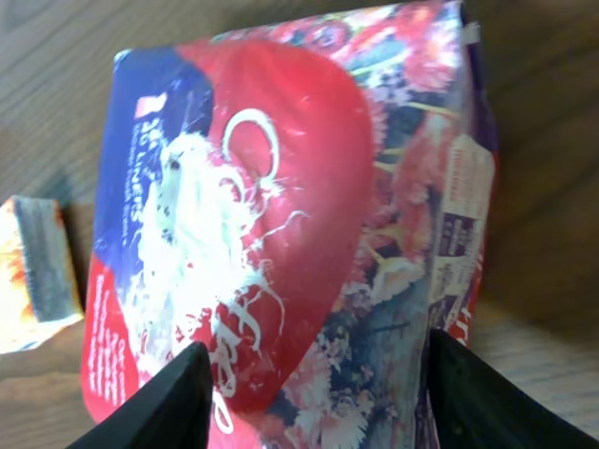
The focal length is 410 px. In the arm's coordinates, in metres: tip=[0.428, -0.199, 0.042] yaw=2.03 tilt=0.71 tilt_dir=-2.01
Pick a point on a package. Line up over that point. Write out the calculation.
Package: pixel (20, 248)
Where the gripper would land: (306, 371)
Error right in the image ≈ -0.175 m
Error up in the image ≈ 0.031 m
Image right, in the arm's axes = (cos(yaw), sin(yaw)) = (cos(2.03), sin(2.03)) = (-0.443, 0.896)
Image up, in the arm's axes = (-sin(yaw), cos(yaw)) = (-0.896, -0.443)
Move = error right · image right + error up · image up = -0.175 · (-0.443, 0.896) + 0.031 · (-0.896, -0.443) = (0.050, -0.171) m
Target = tip + move = (0.428, -0.199) + (0.050, -0.171) = (0.478, -0.370) m
Length of the move = √(0.050² + (-0.171)²) = 0.178 m
Lined up before the move (within 0.02 m)? 0.178 ≥ 0.02, so no
